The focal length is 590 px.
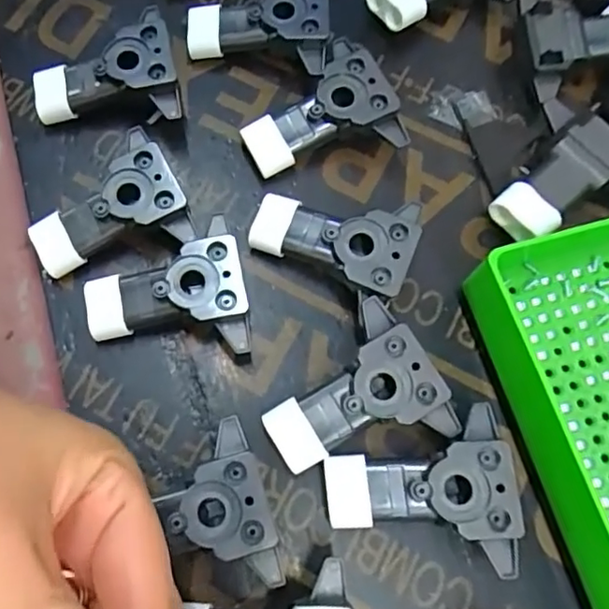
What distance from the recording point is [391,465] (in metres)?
0.23

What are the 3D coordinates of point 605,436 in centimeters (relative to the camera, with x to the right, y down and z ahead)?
(11.3, 5.0, 24.5)

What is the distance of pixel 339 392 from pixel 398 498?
1.69 inches

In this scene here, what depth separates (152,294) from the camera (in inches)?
8.94

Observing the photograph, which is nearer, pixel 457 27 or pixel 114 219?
pixel 114 219

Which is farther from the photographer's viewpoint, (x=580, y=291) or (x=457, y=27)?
(x=457, y=27)

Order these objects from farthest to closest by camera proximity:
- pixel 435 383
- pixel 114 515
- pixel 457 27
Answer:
pixel 457 27
pixel 435 383
pixel 114 515

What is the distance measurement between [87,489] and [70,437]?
0.051 ft

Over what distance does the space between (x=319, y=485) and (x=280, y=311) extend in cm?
7.2

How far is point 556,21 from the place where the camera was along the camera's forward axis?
0.942 feet

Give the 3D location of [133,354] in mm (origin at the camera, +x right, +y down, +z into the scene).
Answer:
(-73, 21, 241)

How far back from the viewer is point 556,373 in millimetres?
248

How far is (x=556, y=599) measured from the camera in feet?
0.78

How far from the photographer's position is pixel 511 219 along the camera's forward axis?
0.856ft

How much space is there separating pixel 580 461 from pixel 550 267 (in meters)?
0.08

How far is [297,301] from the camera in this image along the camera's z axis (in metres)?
0.26

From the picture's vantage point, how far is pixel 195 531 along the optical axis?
205 millimetres

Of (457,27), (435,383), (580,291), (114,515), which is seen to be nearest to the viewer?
(114,515)

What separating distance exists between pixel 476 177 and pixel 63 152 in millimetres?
191

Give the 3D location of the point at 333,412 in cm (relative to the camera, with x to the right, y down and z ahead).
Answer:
(1.0, 4.1, 22.9)

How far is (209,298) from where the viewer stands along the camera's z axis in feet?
0.73

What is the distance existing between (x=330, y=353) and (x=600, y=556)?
0.393ft

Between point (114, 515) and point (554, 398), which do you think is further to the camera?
point (554, 398)
